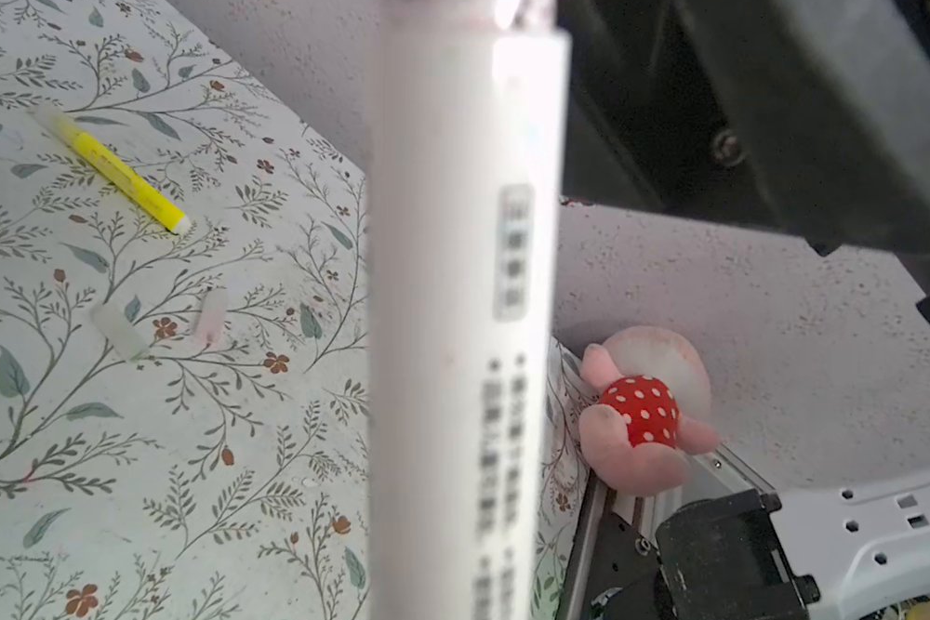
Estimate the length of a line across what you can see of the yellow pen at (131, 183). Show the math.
Real size ~ 13.7 cm
Endpoints: (44, 111), (189, 231)
Size in pixels = sqrt((189 - 44)**2 + (231 - 111)**2) = 188 px
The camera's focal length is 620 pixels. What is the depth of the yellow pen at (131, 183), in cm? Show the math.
Distance = focal length * real size / size in pixels = 620 * 13.7 / 188 = 45.2 cm
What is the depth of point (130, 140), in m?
0.501
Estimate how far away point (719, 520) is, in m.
0.371
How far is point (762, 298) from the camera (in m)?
0.616
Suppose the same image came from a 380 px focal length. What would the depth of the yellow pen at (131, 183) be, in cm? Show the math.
Distance = focal length * real size / size in pixels = 380 * 13.7 / 188 = 27.7 cm
